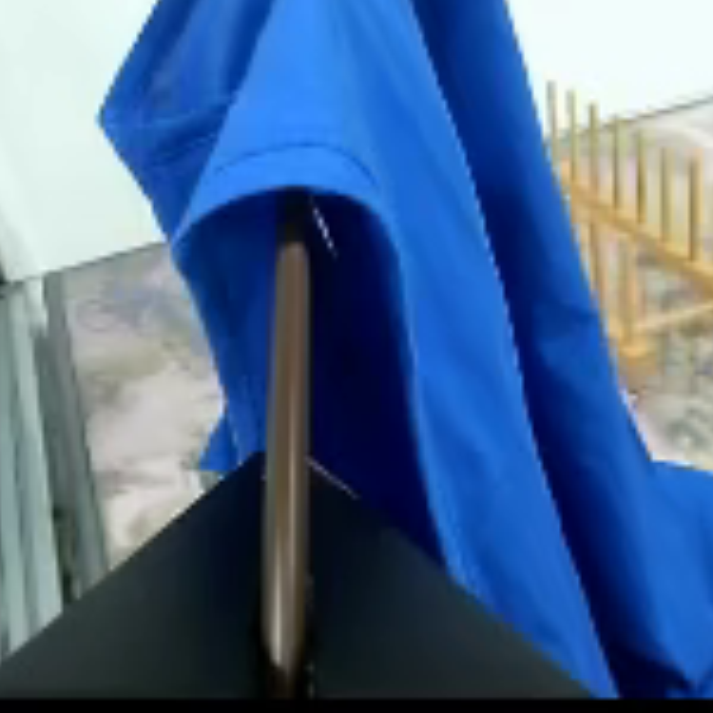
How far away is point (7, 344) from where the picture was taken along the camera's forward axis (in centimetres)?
97.6

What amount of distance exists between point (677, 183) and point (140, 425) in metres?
0.558

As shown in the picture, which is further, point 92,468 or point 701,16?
point 701,16

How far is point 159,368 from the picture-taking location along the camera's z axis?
902 mm

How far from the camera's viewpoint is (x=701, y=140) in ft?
3.686

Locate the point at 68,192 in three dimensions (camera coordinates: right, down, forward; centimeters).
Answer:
(-29.6, -16.9, 110.5)

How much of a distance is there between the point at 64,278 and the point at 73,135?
0.144 meters

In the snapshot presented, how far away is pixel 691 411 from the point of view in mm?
748

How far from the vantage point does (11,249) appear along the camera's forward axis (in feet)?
3.659

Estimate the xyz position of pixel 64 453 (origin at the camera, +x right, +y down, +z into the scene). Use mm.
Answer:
(-222, 74, 814)

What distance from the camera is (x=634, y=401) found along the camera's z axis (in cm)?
76.4

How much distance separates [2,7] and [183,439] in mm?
483

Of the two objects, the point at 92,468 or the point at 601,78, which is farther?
the point at 601,78

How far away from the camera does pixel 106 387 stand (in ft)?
2.914

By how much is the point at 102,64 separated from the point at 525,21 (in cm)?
45.0

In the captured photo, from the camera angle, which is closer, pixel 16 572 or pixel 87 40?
pixel 16 572

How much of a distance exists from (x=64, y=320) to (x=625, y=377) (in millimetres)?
510

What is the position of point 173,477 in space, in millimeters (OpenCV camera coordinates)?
(-130, 87, 770)

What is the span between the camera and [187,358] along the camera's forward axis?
2.972 feet

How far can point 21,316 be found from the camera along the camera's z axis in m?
1.024

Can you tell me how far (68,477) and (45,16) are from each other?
48.1 cm
